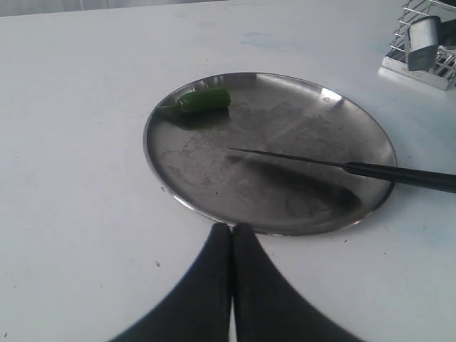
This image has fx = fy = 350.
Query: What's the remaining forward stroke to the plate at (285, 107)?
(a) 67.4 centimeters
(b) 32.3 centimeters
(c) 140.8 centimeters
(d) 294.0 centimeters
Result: b
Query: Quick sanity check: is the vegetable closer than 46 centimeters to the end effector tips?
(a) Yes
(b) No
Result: a
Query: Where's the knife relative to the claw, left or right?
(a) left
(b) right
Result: b
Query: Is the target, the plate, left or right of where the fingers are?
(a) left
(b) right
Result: b
